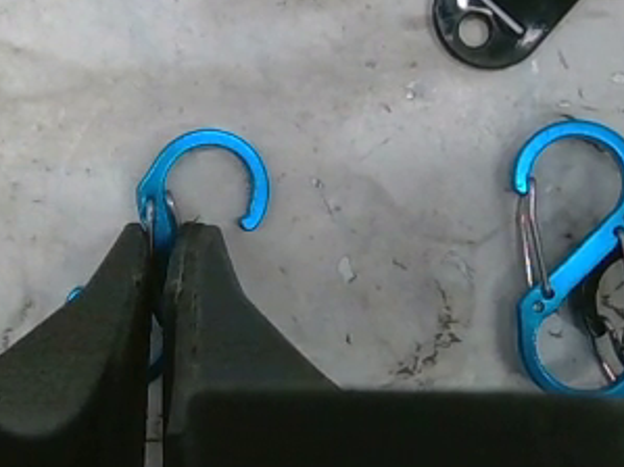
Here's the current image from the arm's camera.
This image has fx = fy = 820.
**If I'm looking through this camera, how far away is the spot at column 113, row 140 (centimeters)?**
15.0 centimetres.

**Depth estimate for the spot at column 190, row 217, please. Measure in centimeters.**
15.2 centimetres.

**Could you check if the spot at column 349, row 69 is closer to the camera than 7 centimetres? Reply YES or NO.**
NO.

